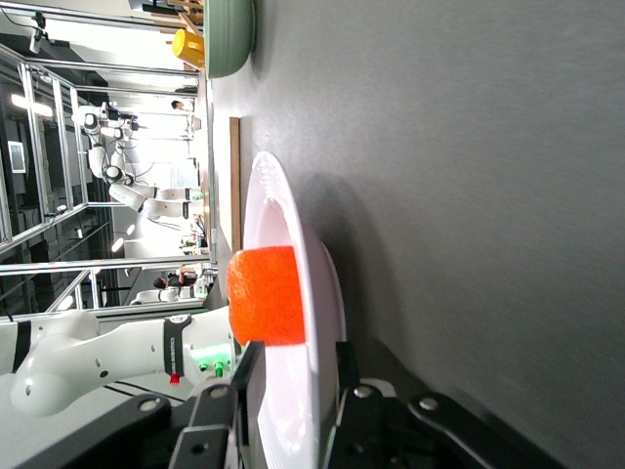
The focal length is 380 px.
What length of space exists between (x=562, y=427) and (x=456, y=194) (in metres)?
0.067

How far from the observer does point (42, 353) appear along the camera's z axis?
2.210ft

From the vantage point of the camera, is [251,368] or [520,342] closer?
[520,342]

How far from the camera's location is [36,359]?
2.171ft

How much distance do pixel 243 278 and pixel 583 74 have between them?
0.165 metres

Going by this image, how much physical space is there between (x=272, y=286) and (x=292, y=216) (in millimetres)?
45

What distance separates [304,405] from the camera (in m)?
0.238

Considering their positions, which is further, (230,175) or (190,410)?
(230,175)

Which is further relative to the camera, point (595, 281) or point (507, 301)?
point (507, 301)

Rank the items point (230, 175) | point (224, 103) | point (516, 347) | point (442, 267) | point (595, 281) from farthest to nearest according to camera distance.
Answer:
point (224, 103), point (230, 175), point (442, 267), point (516, 347), point (595, 281)

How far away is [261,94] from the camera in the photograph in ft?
1.395

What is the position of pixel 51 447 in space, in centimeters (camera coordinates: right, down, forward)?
(-6.6, 5.3, 9.4)

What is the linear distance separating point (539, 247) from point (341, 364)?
79 mm

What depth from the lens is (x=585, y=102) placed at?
79 millimetres

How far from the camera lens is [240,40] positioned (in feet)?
1.451

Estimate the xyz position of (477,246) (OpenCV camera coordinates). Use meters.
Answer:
(0.048, 0.003, 0.111)

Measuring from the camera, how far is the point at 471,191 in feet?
0.369

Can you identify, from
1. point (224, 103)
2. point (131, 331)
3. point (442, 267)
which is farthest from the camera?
point (224, 103)

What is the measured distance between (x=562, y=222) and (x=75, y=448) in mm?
128

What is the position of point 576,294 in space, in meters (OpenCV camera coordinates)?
(0.057, 0.013, 0.082)

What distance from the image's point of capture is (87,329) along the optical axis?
2.590 feet

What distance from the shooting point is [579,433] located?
0.083 m

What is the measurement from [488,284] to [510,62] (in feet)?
0.196
